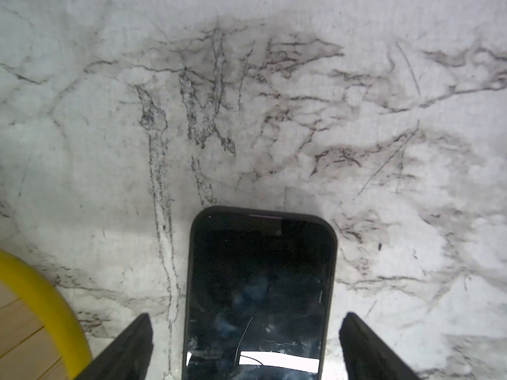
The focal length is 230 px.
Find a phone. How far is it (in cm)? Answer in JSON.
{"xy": [261, 256], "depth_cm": 11.7}
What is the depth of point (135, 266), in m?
0.13
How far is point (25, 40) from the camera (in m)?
0.12
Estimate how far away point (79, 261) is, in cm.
13.3
